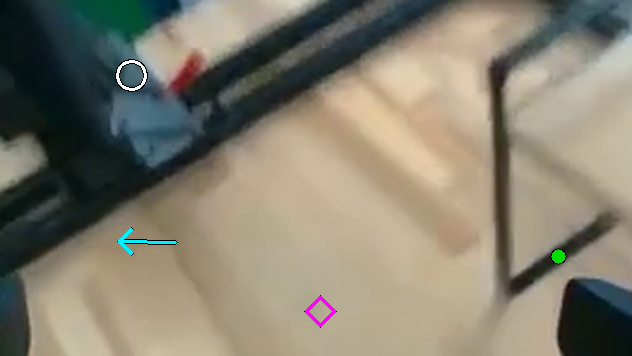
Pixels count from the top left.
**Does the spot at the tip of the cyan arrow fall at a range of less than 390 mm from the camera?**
Nope.

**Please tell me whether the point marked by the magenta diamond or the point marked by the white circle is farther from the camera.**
The point marked by the white circle is more distant.

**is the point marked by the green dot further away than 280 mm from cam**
Yep.

